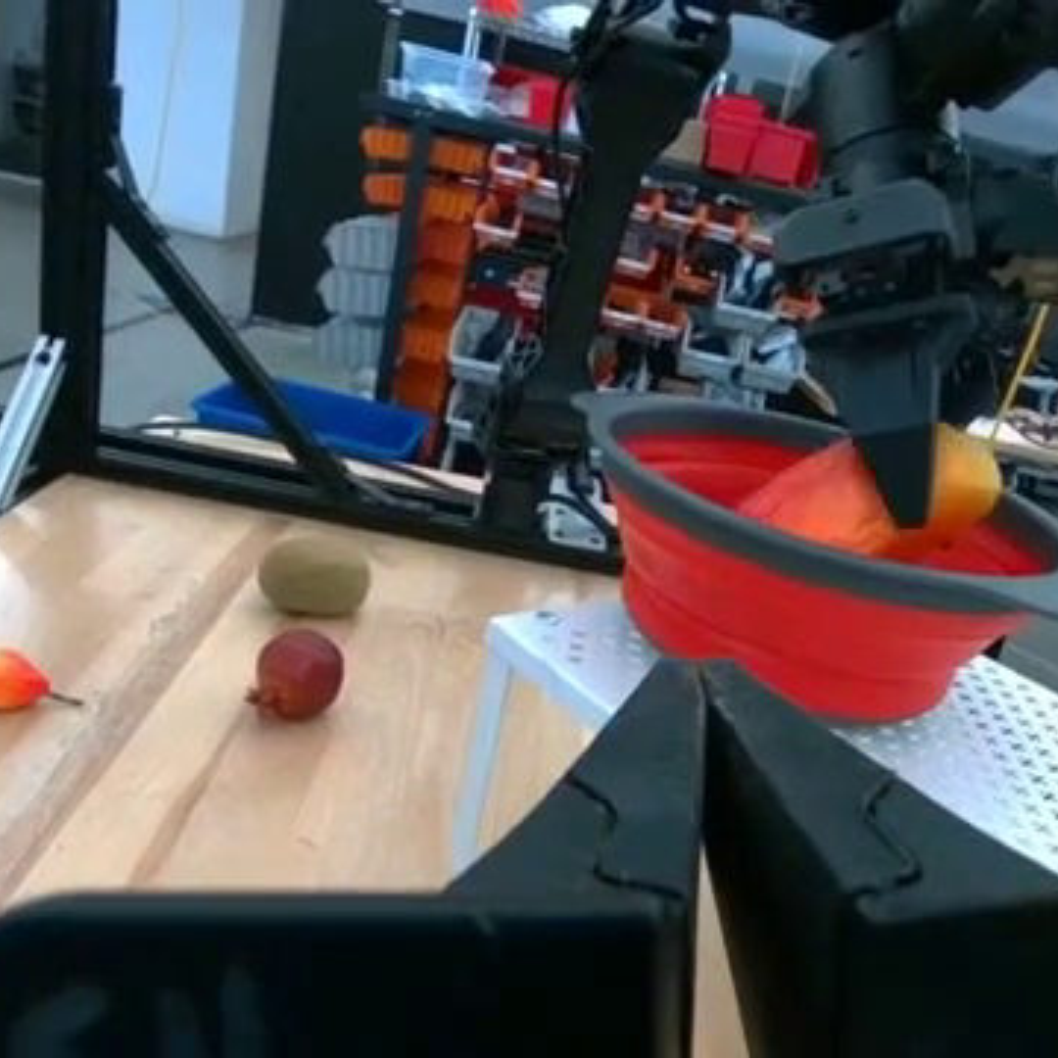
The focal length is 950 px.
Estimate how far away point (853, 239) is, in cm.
30.2
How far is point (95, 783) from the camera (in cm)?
44.1
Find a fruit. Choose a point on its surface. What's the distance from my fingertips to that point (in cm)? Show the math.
Where the fingertips would meet: pixel (690, 695), depth ≈ 10.9 cm
Fruit: pixel (304, 662), depth ≈ 51.0 cm
Forward = object depth - fingertip depth = 51.0 - 10.9 = 40.1 cm
Right of the fingertips ≈ -16.9 cm
Down from the fingertips ≈ 5.1 cm
Total distance = √(forward² + right² + down²) = √(40.1² + (-16.9)² + 5.1²) = 43.8 cm
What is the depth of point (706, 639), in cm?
34.9
